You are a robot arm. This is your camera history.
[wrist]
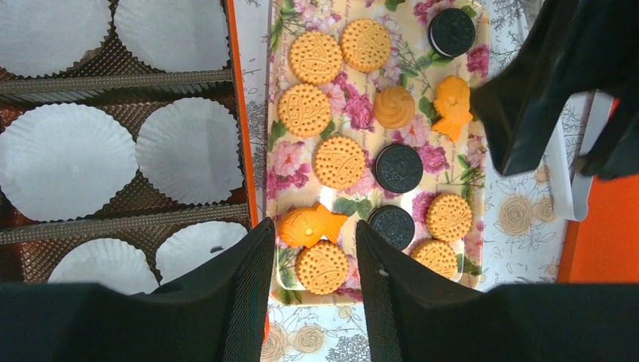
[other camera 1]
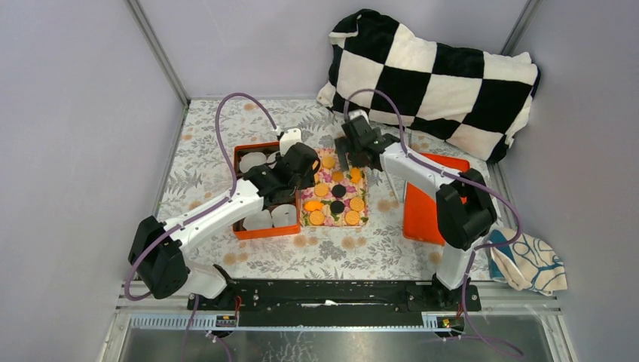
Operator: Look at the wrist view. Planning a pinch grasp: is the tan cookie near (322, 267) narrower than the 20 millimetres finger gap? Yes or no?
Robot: no
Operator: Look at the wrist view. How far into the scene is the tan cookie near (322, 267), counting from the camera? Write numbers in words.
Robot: two hundred ninety-six millimetres
